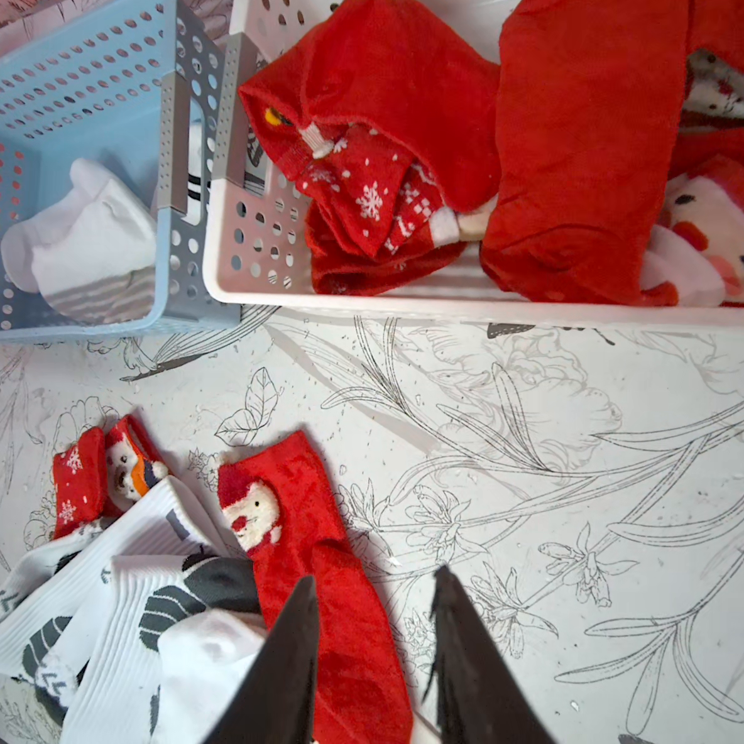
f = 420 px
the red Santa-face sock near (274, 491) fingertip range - 223 millimeters.
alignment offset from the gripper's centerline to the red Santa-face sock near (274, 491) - Left 73 millimeters and down 126 millimeters.
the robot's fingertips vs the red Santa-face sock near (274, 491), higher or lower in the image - Lower.
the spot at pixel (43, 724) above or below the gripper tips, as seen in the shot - Below.
